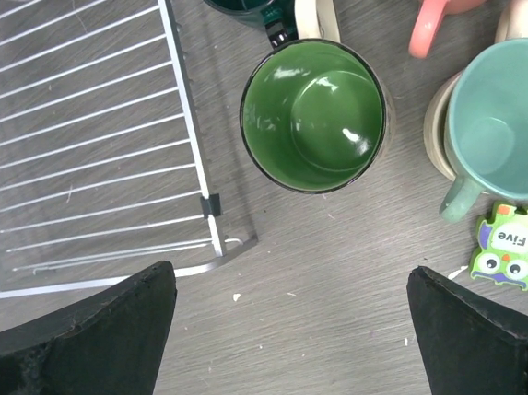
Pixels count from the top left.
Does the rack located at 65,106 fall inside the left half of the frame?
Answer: yes
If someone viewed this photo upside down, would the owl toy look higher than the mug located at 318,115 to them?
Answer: yes
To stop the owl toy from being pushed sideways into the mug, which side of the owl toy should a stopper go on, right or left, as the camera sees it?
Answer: left
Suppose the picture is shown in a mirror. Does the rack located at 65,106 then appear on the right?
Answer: yes
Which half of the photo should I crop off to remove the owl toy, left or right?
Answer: right
